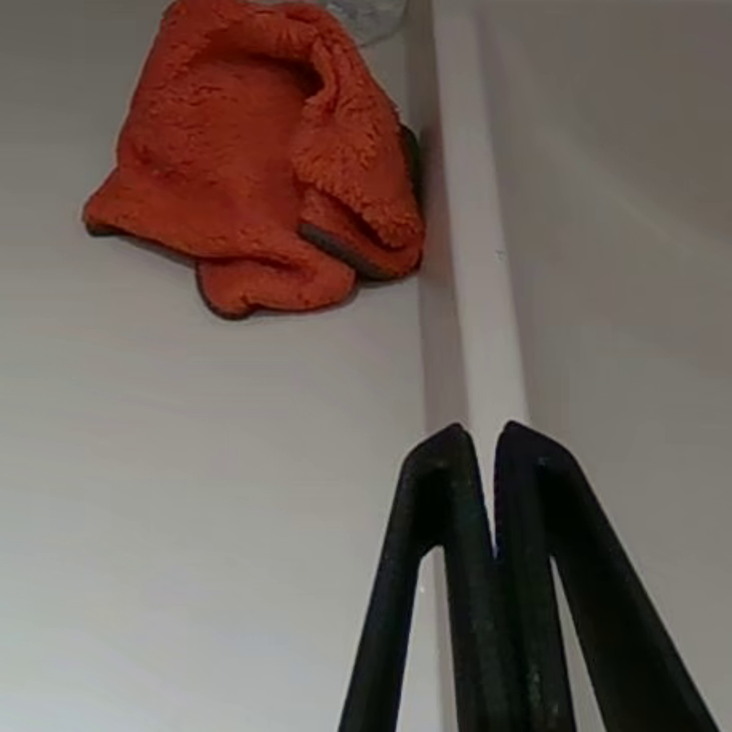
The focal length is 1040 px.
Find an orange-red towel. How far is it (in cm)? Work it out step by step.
Pixel: (259, 178)
Edge pixels: (218, 314), (338, 23)
Size in the image = sqrt((338 - 218)**2 + (314 - 23)**2) = 315 px
True size ~ 10.6 cm
Distance from the camera = focal length * true size / size in the image = 1040 * 10.6 / 315 = 35.0 cm
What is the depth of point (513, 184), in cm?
40.3
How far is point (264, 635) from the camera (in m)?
0.287
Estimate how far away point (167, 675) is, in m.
0.279
